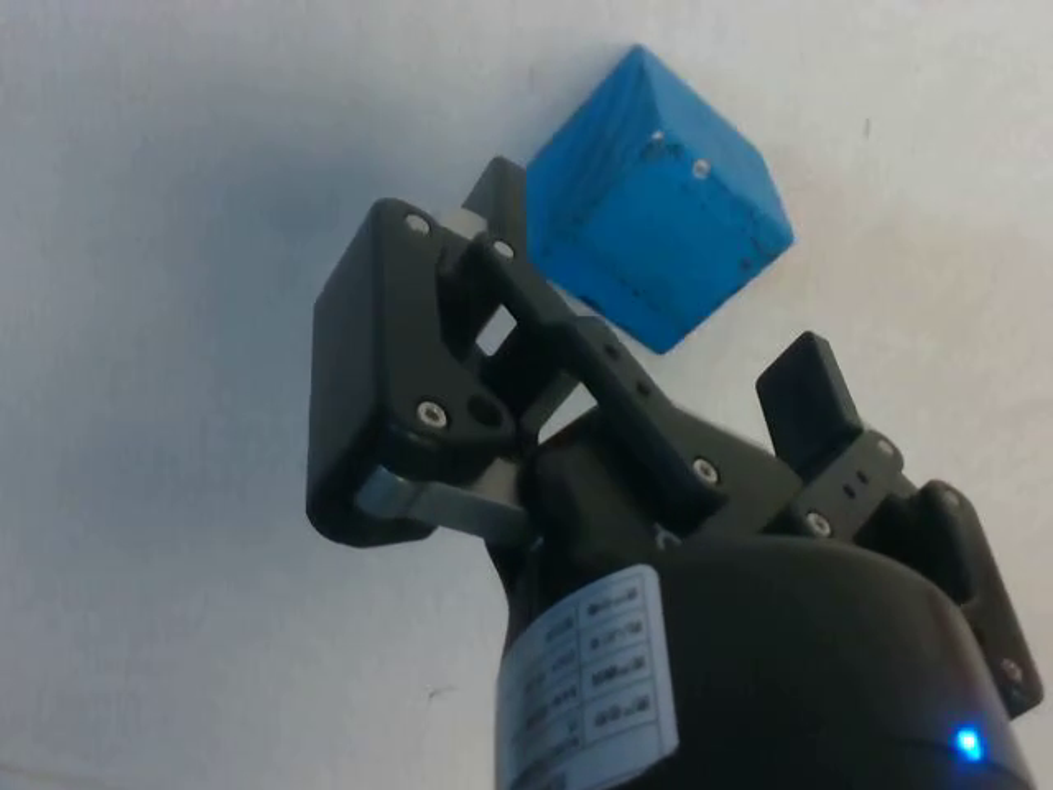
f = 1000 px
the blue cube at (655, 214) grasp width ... 6.8 centimeters.
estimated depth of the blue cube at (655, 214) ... 24.6 centimeters.
